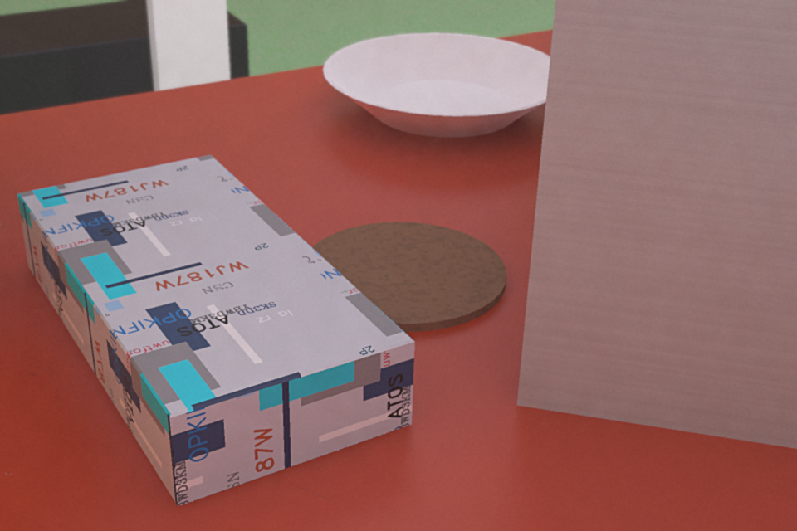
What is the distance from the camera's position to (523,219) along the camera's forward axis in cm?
55.0

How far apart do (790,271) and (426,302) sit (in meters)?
0.158

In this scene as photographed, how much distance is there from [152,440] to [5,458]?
0.179 feet

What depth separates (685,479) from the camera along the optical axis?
0.381 metres

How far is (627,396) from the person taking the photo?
0.403 metres

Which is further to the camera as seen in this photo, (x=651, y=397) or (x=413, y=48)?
(x=413, y=48)

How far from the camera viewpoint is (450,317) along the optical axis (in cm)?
46.1

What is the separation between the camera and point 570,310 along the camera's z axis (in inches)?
15.41

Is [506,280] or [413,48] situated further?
[413,48]

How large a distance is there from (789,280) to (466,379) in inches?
4.96

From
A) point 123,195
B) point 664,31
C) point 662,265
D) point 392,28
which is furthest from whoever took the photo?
point 392,28

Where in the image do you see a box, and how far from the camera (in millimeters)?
(214,324), 390 millimeters

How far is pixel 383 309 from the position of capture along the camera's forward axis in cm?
46.5

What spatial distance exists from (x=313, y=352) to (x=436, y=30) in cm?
327.8

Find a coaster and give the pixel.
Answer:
(418, 272)

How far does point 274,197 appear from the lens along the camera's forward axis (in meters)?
0.565

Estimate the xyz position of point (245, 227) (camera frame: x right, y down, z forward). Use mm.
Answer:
(-63, -15, 455)

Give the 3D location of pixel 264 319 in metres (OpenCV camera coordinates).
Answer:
(-0.047, 0.019, 0.394)

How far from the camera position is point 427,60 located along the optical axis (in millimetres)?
718
